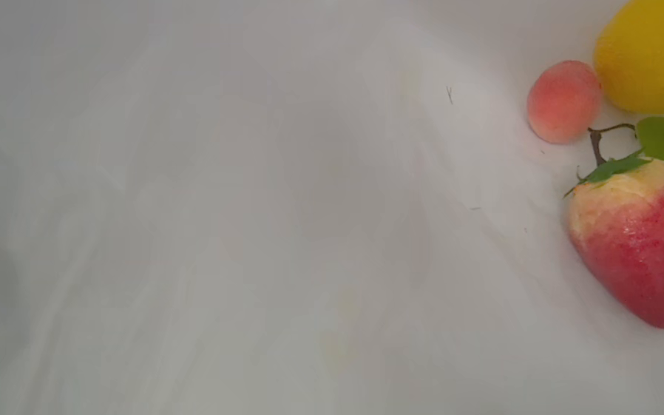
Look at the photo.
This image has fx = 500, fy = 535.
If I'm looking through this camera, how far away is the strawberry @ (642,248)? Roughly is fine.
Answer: ~23 centimetres
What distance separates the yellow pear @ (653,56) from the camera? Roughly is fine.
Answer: ~27 centimetres
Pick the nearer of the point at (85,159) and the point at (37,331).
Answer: the point at (37,331)
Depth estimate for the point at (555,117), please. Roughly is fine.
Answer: ~28 centimetres
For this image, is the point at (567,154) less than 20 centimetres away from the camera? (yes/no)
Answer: no
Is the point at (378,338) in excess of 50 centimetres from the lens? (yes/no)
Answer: no
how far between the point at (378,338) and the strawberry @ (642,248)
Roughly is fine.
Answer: ~13 centimetres
